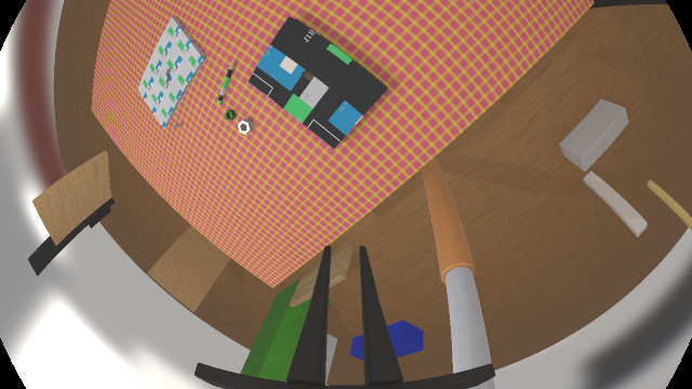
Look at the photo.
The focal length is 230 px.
Operator: Tell me how far it is between the book at (316, 81) and pixel (511, 295).
[A] 104.7 cm [B] 50.6 cm [C] 216.7 cm [D] 24.4 cm
Robot: [C] 216.7 cm
Operator: Taking pixel (354, 45) as the reference, how far behind it is the pencil at (225, 83) in depth?
[A] 5.5 cm [B] 11.5 cm
Robot: [A] 5.5 cm
Operator: Tell me how much more distant the nut at (242, 125) is than the book at (316, 81).
[A] 38.5 cm [B] 18.2 cm [C] 8.6 cm
Robot: [C] 8.6 cm
Operator: Compute the depth of pixel (575, 208) in camera coordinates.
[A] 22.4 cm [B] 218.6 cm [C] 47.9 cm [D] 102.3 cm
Robot: [D] 102.3 cm
